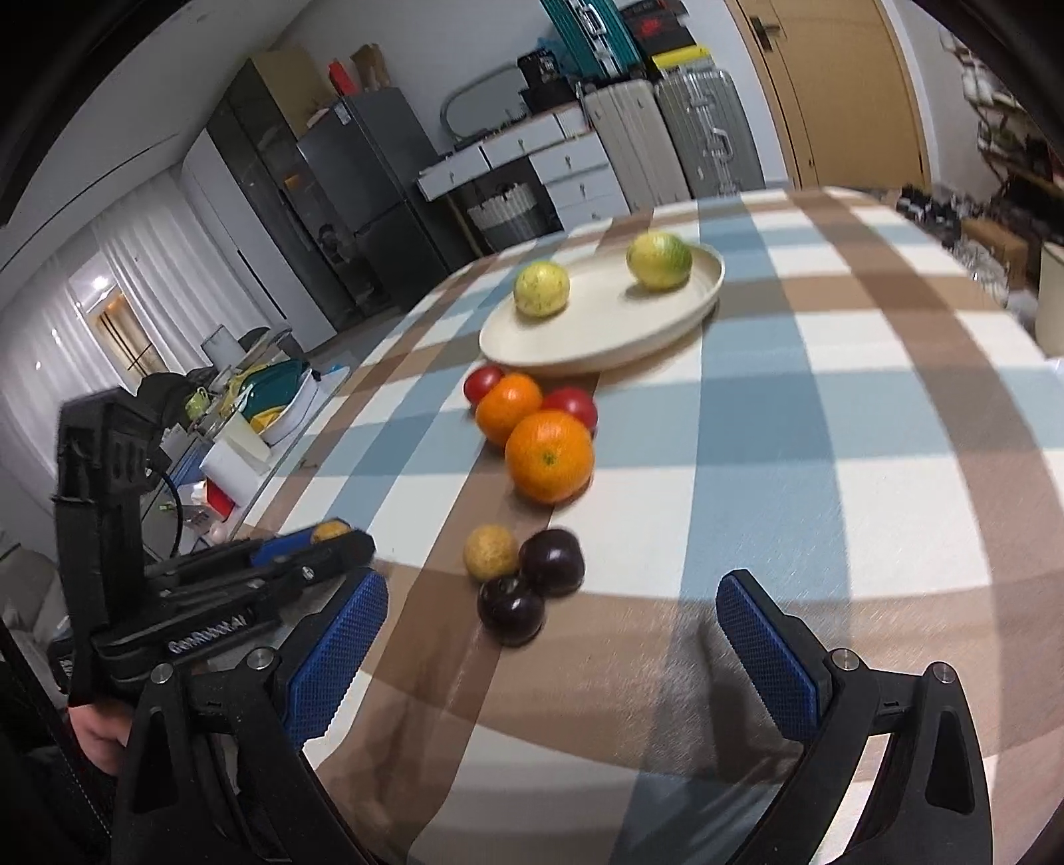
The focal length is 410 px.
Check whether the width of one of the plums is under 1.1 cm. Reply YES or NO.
NO
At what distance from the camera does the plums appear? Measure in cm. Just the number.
14.1
